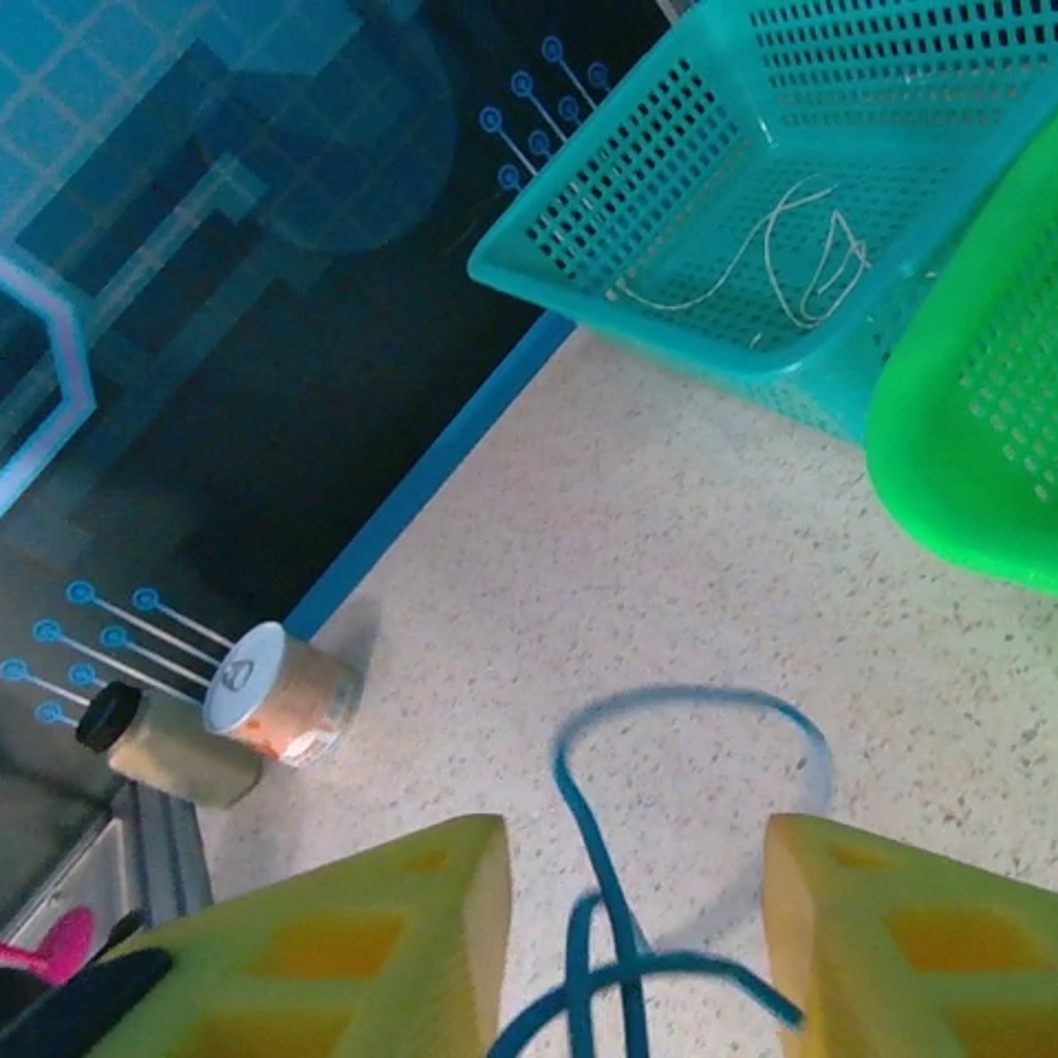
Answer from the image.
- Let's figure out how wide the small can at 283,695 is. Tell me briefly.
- Approximately 3.6in.
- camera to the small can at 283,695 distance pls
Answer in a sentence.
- It's 20.1in away.
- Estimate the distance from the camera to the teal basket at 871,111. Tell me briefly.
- 20.9in.
